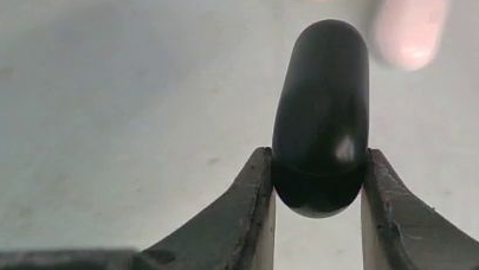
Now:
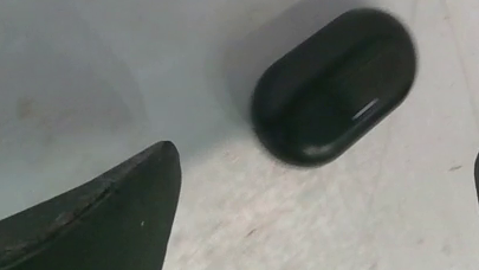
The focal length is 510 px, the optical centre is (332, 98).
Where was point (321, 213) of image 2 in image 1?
hidden
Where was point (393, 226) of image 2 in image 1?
[308, 242]
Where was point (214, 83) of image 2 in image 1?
[117, 134]
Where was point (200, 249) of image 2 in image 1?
out of view
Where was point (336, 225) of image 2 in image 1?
hidden
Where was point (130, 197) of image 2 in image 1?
on the gripper
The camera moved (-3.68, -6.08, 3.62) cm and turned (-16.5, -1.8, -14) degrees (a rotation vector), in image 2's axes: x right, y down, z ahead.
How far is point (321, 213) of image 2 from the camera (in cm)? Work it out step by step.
Match in image 1: hidden, so can't triangulate
Depth ≈ 19.6 cm
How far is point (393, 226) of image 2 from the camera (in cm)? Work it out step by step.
Match in image 1: (308, 242)
Lens distortion: small
Corrected for the turn = (308, 242) rotated by (16.5, 1.8, 14) degrees = (309, 85)
Disparity in y = 85 - 226 = -141 px
Pixels from centre = 85 - 98 = -13 px
Depth = (focal length · move down - pixels from centre · move ahead) / disparity = (510 · (-6.08) - (-13) · 3.62) / (-141) = (-3100.8 - (-47.06)) / (-141) = -3053.74 / (-141) = 21.7 cm
